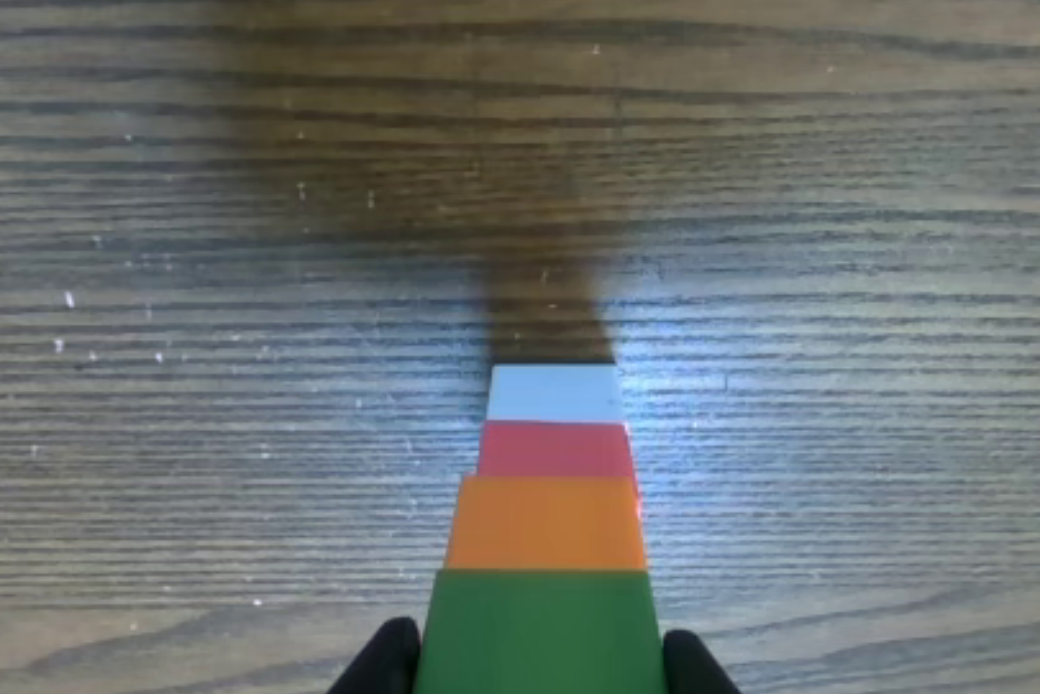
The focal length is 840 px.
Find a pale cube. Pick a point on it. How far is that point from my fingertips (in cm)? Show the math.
Where the fingertips would meet: pixel (539, 671), depth ~ 9.9 cm
Pale cube: pixel (559, 393), depth ~ 16.0 cm
Forward = object depth - fingertip depth = 16.0 - 9.9 = 6.1 cm
Right of the fingertips ~ 0.4 cm
Down from the fingertips ~ -3.4 cm
Straight-line distance = sqrt(forward**2 + right**2 + down**2) = sqrt(6.1**2 + 0.4**2 + (-3.4)**2) = 7.0 cm
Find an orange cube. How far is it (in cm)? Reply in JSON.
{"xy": [546, 521], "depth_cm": 10.7}
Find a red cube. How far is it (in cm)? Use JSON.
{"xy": [554, 446], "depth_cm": 13.3}
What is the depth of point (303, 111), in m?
0.15
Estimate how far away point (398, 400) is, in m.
0.18
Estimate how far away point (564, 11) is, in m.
0.14
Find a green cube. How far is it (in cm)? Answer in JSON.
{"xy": [539, 649], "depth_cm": 8.6}
